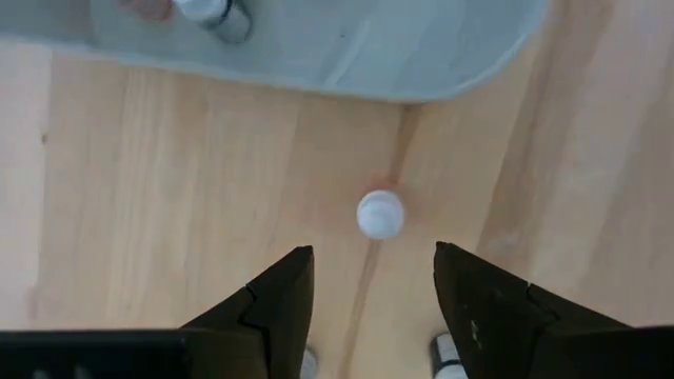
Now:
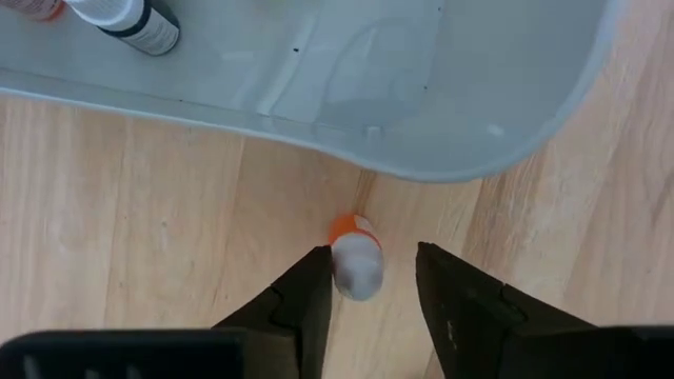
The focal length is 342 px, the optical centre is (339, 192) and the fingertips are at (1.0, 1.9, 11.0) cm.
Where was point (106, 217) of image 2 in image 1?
[192, 175]
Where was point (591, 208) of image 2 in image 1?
[619, 171]
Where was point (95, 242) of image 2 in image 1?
[182, 196]
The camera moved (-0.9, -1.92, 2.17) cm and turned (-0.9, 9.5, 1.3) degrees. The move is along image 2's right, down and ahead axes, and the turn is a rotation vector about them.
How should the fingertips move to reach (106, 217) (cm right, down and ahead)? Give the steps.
In image 1: (192, 175)
Lens distortion: small
Corrected for the turn = (192, 175) rotated by (0.9, -9.5, -1.3) degrees = (118, 172)
Disparity in y = 172 - 217 = -45 px
Pixels from centre = 172 - 192 = -20 px
Depth = (focal length · move down - pixels from centre · move ahead) / disparity = (342 · (-1.92) - (-20) · 2.17) / (-45) = (-656.64 - (-43.4)) / (-45) = -613.24 / (-45) = 13.6 cm
Right of the camera = (x - centre x) · depth / focal length = (106 - 339) · 13.6 / 342 = -9.3 cm
Down from the camera = (y - centre y) · depth / focal length = (217 - 192) · 13.6 / 342 = 1.0 cm
Offset = (right, down, depth) - fingertips = (-9.3, 1.0, 13.6) - (1.0, 1.9, 11.0) = (-10.3, -0.9, 2.6) cm
Would closing now pinch that exact spot? no
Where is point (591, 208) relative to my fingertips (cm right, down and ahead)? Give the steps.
In image 1: (619, 171)
Lens distortion: small
Corrected for the turn = (619, 171) rotated by (0.9, -9.5, -1.3) degrees = (535, 163)
Disparity in x = 535 - 591 = -56 px
Pixels from centre = 535 - 339 = 196 px
Depth = (focal length · move right - pixels from centre · move ahead) / disparity = (342 · (-0.9) - 196 · 2.17) / (-56) = (-307.8 - 425.32) / (-56) = -733.12 / (-56) = 13.1 cm
Right of the camera = (x - centre x) · depth / focal length = (591 - 339) · 13.1 / 342 = 9.7 cm
Down from the camera = (y - centre y) · depth / focal length = (208 - 192) · 13.1 / 342 = 0.6 cm
Offset = (right, down, depth) - fingertips = (9.7, 0.6, 13.1) - (1.0, 1.9, 11.0) = (8.7, -1.3, 2.1) cm
Would closing now pinch that exact spot? no
